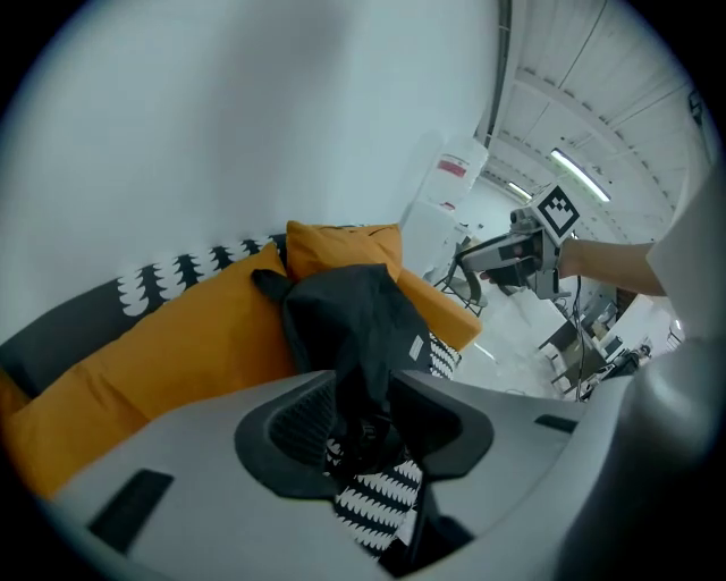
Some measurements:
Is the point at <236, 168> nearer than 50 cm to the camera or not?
Yep
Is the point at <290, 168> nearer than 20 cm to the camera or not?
Nope
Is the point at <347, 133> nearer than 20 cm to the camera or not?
Nope
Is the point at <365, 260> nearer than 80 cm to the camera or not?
Yep
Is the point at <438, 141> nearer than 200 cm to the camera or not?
Yep
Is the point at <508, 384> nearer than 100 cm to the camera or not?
Nope
